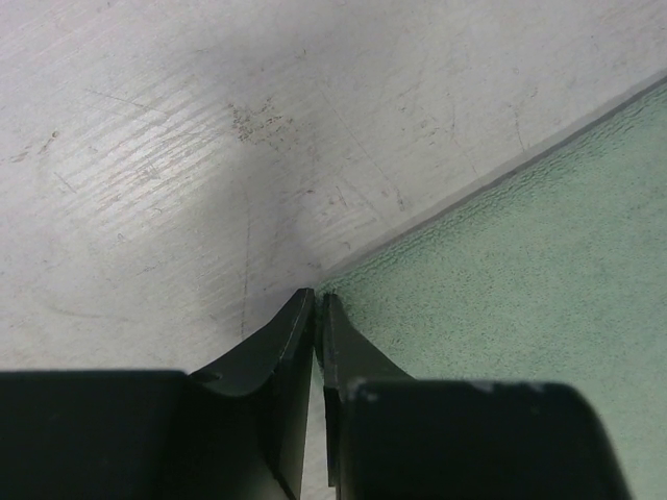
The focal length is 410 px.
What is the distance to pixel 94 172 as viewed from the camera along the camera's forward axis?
126 mm

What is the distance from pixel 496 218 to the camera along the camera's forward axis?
0.16 m

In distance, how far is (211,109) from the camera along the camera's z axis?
0.413 ft

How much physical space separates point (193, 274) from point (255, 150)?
0.05 metres

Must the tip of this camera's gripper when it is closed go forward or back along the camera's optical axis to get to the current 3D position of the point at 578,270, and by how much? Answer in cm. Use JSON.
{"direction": "forward", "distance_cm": 1.9}

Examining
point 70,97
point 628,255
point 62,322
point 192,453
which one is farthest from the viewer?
point 628,255

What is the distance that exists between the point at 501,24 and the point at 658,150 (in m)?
0.08

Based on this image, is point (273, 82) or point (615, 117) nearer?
point (273, 82)

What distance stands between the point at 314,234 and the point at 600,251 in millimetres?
119

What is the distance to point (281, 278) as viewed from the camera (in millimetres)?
149

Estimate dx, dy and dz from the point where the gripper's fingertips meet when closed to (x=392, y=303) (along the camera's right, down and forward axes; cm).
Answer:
(2.9, 0.2, 1.0)

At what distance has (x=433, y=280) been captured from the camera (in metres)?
0.16

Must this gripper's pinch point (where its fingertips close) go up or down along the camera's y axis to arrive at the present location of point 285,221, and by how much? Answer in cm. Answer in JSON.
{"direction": "up", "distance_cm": 2.9}

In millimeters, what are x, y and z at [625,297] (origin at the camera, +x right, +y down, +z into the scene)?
(128, 19, 176)

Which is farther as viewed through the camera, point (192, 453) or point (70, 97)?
point (70, 97)

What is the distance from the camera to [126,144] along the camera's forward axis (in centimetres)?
12.5

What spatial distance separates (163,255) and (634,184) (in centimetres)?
18.1

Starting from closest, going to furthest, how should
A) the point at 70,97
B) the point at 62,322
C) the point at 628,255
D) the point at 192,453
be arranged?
1. the point at 192,453
2. the point at 70,97
3. the point at 62,322
4. the point at 628,255

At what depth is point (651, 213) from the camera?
6.50 inches

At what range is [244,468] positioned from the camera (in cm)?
5.7

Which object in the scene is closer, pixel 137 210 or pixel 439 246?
pixel 137 210

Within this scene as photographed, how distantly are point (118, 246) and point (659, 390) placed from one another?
24.7 centimetres

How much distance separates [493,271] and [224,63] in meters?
0.12

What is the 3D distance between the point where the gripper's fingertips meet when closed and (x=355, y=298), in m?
0.02

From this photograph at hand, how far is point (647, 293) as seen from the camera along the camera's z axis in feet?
0.58

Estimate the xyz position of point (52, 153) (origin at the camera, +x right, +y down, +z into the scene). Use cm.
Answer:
(-8.4, -3.0, 12.2)

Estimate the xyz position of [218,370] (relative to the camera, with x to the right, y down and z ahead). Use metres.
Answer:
(-0.022, 0.022, 0.078)
